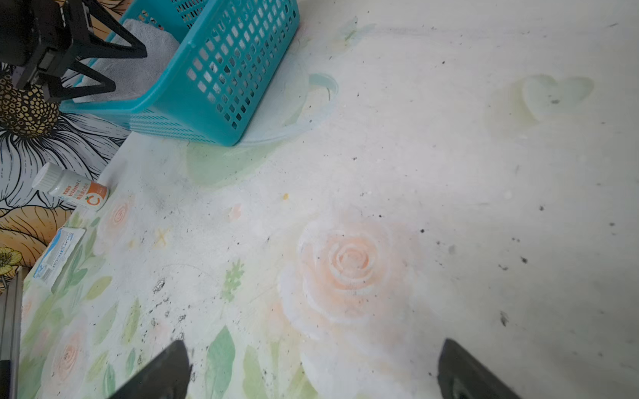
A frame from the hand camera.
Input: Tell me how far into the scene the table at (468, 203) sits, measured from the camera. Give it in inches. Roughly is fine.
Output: Roughly 6 in from the viewpoint.
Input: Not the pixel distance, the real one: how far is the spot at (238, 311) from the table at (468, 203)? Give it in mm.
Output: I'd say 184 mm.
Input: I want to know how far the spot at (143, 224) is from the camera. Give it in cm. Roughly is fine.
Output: Depth: 33 cm.
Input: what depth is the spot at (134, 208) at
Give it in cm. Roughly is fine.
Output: 36 cm.
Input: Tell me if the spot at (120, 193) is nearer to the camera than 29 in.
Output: yes
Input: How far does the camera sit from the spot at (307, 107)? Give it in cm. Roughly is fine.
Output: Around 27 cm.
